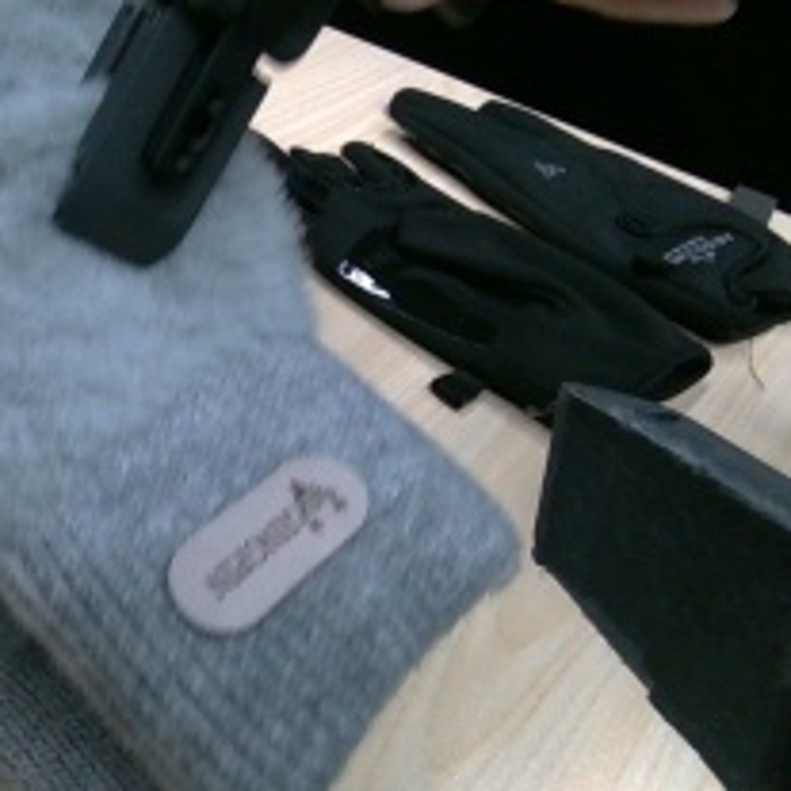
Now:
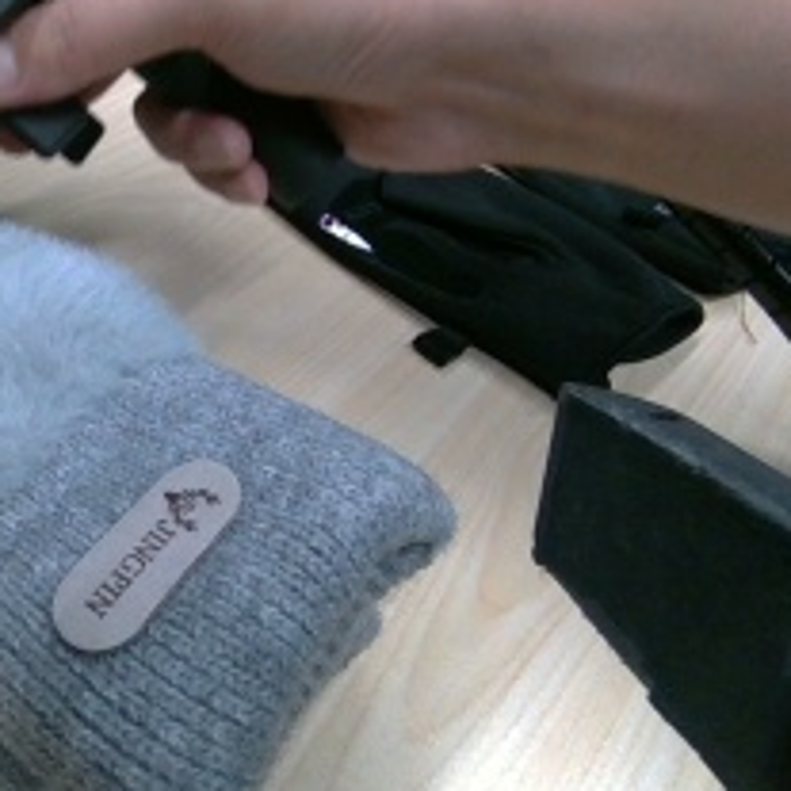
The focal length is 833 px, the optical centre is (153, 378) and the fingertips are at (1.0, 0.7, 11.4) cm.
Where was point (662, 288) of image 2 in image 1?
[671, 335]
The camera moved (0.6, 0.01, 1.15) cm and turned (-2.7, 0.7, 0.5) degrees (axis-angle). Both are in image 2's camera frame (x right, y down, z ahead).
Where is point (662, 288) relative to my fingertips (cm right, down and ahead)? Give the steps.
Match in image 1: (671, 335)
Lens distortion: small
With the camera's turn undone = (671, 335) rotated by (2.7, -0.7, -0.5) degrees = (658, 292)
Shift in x = 658 - 662 = -4 px, too small to triangulate
Estimated depth ≈ 28.9 cm
Right of the camera ≈ 17.9 cm
Down from the camera ≈ -3.2 cm
Offset = (right, down, depth) - fingertips = (17.9, -3.2, 28.9) - (1.0, 0.7, 11.4) = (16.9, -3.9, 17.5) cm
Is that point where the fingertips would close? no
